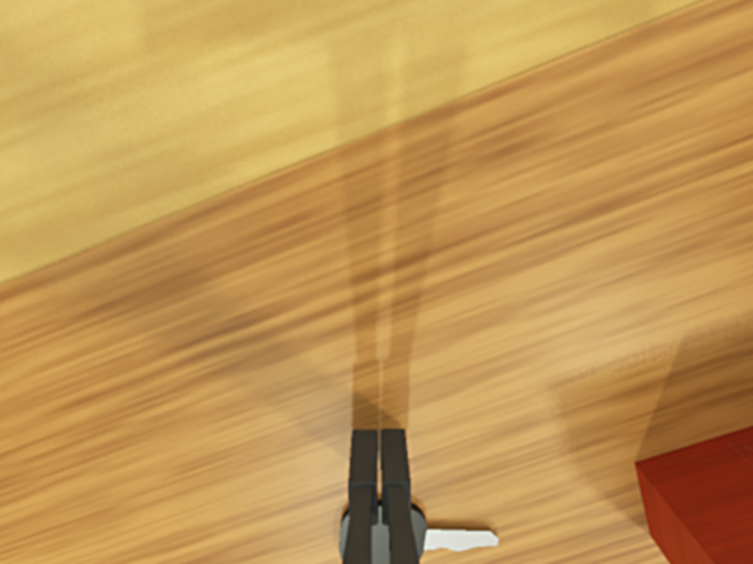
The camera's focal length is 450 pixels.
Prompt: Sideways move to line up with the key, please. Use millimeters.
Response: Right: 15 mm.

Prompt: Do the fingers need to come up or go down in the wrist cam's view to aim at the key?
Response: Down.

